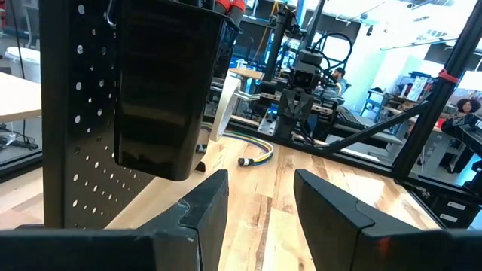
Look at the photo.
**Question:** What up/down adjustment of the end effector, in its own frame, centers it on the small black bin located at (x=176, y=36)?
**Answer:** up by 64 mm

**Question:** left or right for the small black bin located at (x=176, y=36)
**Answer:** left

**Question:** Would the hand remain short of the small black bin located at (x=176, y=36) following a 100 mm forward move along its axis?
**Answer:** no

